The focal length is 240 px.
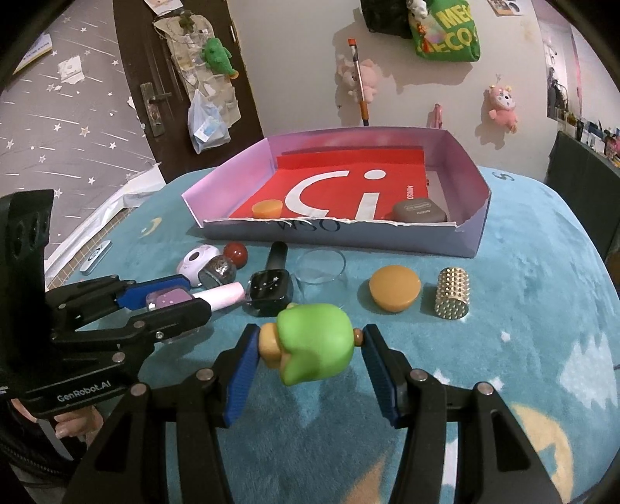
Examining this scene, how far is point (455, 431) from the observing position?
3.61 inches

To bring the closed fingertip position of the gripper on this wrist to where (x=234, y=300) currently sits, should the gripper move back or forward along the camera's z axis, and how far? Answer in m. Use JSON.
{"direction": "forward", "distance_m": 0.043}

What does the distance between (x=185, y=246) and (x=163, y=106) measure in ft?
2.86

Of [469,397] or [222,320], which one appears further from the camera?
[222,320]

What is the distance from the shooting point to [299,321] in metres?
0.10

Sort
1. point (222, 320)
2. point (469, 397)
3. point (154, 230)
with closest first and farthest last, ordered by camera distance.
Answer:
point (469, 397) < point (222, 320) < point (154, 230)

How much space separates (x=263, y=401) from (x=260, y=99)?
5.111ft

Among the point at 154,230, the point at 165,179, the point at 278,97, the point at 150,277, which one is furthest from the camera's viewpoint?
the point at 278,97

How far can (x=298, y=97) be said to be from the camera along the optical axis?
110.2 centimetres

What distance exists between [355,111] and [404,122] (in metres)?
0.27

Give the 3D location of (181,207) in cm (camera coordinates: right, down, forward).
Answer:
(-25.0, -11.9, 40.3)

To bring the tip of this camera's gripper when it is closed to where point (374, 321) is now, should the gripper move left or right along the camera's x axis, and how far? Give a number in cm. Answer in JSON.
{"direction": "right", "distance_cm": 4.4}

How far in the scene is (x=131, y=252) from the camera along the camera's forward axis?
12.93 inches

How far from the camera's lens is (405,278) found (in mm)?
160

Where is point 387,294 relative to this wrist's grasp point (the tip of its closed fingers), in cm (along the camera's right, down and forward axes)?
(5.2, -2.0, 2.6)

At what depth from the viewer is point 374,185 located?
0.30m

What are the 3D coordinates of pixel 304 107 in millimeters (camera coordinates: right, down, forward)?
(-33, -929, 1143)

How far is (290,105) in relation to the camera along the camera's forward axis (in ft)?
3.78

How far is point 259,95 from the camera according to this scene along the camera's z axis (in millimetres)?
1148

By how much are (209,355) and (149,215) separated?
432 mm

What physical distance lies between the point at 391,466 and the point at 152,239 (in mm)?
427

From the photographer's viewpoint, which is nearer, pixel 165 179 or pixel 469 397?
pixel 469 397

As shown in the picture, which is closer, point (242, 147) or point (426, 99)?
point (426, 99)

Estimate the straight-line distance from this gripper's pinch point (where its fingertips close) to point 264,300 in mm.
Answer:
55

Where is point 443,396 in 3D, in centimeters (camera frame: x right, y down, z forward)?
(4.3, 4.2, 6.1)

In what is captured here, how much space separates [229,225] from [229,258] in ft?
0.13

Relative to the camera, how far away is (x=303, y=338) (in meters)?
0.10
